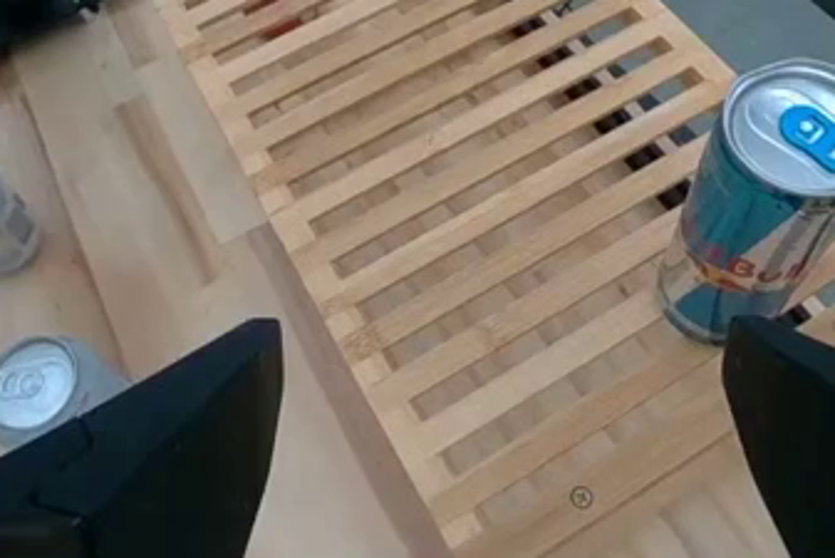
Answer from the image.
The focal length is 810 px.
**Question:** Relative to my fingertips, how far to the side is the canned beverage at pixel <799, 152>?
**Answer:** Right 4.0 inches

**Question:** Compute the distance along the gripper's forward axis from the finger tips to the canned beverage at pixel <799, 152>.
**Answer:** 5.6 inches

